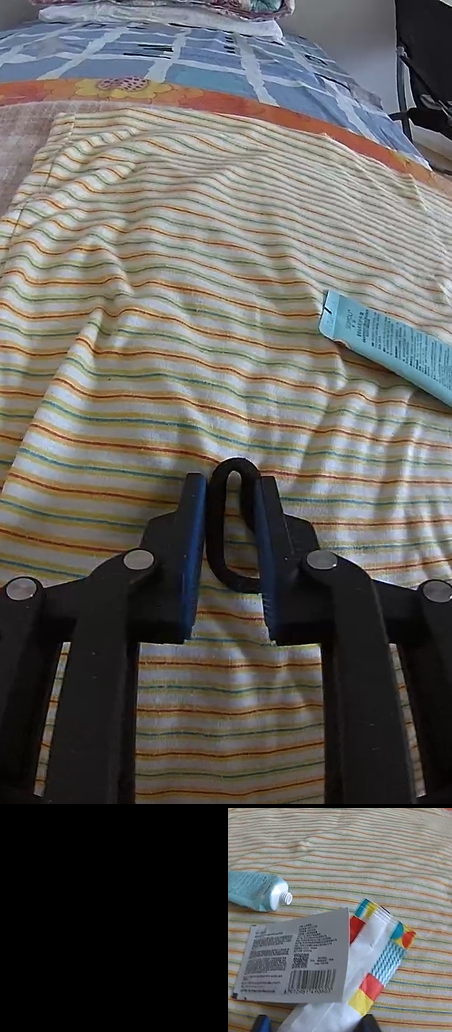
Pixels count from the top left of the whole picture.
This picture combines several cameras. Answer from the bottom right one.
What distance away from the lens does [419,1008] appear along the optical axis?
119mm

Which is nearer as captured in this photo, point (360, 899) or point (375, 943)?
point (375, 943)

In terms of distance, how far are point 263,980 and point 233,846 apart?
0.180 meters

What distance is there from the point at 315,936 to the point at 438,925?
0.098 metres

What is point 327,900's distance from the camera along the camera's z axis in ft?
0.544

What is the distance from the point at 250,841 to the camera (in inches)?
8.74

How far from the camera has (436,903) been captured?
0.554 feet

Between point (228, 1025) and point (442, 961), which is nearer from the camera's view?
point (228, 1025)

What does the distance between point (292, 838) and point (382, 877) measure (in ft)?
0.358

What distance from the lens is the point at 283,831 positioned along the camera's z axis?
0.231 metres

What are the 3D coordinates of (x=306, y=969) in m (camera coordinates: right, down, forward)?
(-0.018, 0.027, 0.114)

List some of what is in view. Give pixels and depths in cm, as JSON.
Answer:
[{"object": "pale blue tube", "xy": [242, 889], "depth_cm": 16.1}, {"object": "flat grey sachet", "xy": [296, 960], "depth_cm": 12.0}]

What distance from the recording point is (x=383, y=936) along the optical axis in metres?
0.127

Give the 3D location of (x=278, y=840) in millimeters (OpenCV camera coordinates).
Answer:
(-65, -92, 220)

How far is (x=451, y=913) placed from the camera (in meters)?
0.165

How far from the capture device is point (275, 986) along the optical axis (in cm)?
11.4

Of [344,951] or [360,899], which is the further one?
[360,899]

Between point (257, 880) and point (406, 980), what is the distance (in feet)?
0.448
